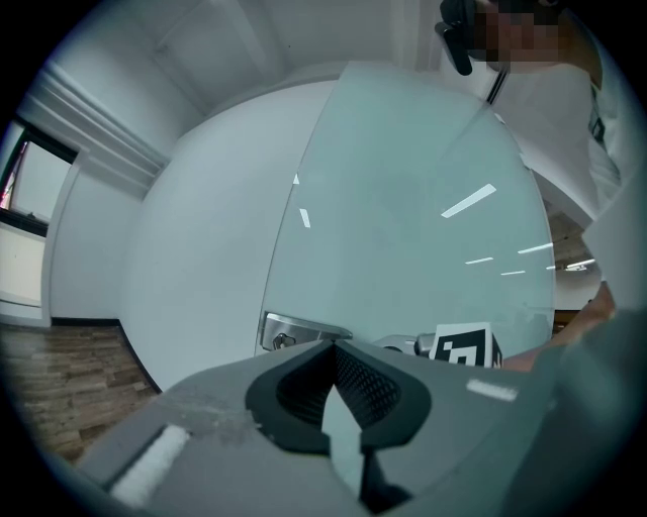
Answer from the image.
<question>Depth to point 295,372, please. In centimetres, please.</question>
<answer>6.4 centimetres</answer>
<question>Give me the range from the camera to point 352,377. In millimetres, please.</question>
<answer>76 millimetres</answer>
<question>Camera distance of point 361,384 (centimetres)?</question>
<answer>6.9 centimetres</answer>
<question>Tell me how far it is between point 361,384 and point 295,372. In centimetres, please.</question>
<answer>3.7 centimetres</answer>
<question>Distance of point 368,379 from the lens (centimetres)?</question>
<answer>6.6 centimetres</answer>
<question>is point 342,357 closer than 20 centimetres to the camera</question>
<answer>Yep</answer>
